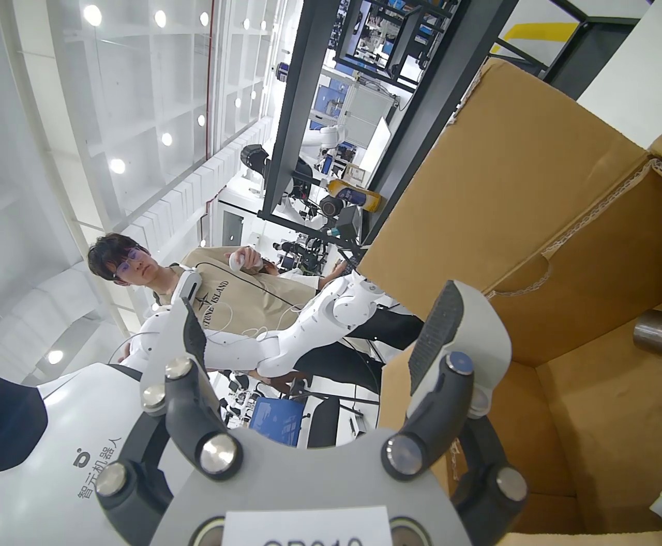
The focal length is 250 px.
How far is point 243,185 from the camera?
17.311 feet

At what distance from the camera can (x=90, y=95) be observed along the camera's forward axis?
105.96 inches

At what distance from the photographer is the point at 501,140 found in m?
0.18

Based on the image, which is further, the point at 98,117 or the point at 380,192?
the point at 98,117

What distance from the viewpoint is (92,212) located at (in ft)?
10.41

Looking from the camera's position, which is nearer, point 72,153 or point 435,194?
point 435,194

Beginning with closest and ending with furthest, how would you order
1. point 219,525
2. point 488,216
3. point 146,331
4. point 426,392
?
point 219,525, point 426,392, point 488,216, point 146,331

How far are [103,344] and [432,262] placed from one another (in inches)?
220.11

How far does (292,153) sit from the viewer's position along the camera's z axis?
78.3 centimetres

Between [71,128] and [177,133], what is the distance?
5.990 feet

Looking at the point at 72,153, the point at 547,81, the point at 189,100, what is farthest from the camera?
the point at 189,100

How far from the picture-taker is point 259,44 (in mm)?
4493

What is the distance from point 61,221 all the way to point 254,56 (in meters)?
4.39

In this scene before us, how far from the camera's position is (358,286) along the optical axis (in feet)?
1.61

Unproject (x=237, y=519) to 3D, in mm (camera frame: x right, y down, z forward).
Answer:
(-17, 47, 46)

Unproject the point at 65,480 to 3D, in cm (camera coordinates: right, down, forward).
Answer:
(-32.5, 25.3, 27.8)

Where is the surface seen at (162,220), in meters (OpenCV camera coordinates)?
(-2.633, -0.890, 3.934)

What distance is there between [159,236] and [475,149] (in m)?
4.79

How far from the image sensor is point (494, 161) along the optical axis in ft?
0.62

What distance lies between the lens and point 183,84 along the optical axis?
12.659 feet

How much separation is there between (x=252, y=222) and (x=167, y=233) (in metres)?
1.59

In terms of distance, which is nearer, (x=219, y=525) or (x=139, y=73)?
(x=219, y=525)

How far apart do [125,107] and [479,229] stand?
15.506 feet
